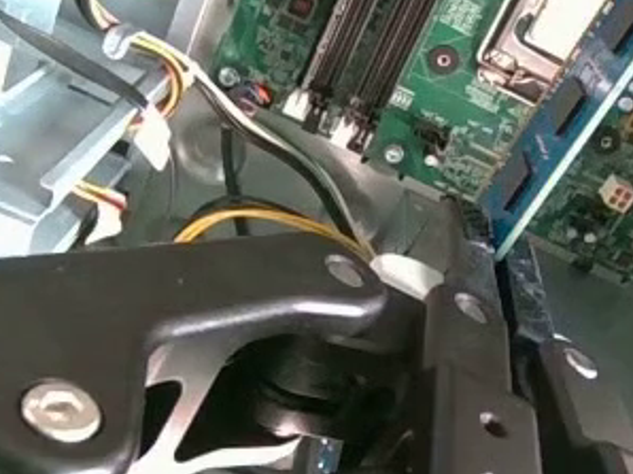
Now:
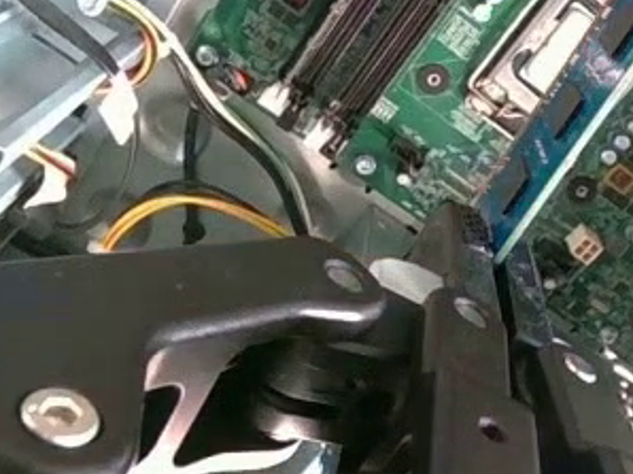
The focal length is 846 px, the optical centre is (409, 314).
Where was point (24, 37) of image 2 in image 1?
[60, 89]
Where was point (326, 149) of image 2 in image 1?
[353, 145]
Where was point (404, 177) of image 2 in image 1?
[432, 158]
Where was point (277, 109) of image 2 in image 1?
[300, 115]
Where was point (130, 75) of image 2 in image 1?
[160, 107]
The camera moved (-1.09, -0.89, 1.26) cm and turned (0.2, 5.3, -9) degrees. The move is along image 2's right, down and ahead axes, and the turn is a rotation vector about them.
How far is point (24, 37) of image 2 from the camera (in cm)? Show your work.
In image 1: (60, 89)
Lens distortion: small
With the camera's turn undone = (60, 89) rotated by (-0.2, -5.3, 9) degrees = (7, 23)
Parallax in x = 7 − 24 = -17 px
Pixels from centre = 7 − 409 = -402 px
Depth = (focal length × move right − pixels from centre × move ahead) / parallax = (846 × (-1.09) − (-402) × 1.26) / (-17) = (-922.14 − (-506.52)) / (-17) = -415.62 / (-17) = 24.4 cm
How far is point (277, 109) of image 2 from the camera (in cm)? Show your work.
In image 1: (300, 115)
Lens distortion: small
With the camera's turn undone = (300, 115) rotated by (-0.2, -5.3, 9) degrees = (253, 94)
Parallax in x = 253 − 277 = -24 px
Pixels from centre = 253 − 409 = -156 px
Depth = (focal length × move right − pixels from centre × move ahead) / parallax = (846 × (-1.09) − (-156) × 1.26) / (-24) = (-922.14 − (-196.56)) / (-24) = -725.58 / (-24) = 30.2 cm
